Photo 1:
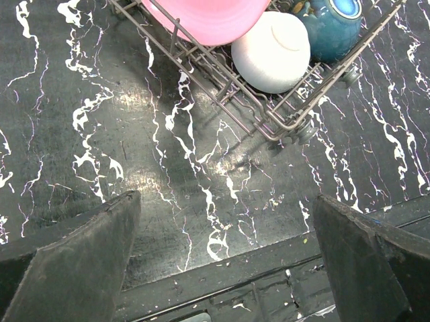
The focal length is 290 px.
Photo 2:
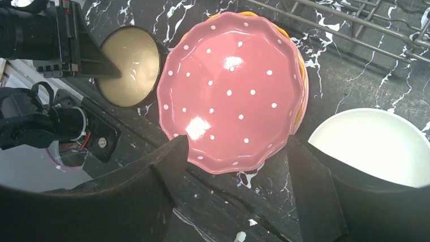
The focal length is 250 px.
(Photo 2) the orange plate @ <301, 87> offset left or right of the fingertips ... Right 3 inches
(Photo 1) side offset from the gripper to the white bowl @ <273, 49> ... Right 2 inches
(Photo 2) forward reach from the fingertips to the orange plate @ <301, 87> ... 4 inches
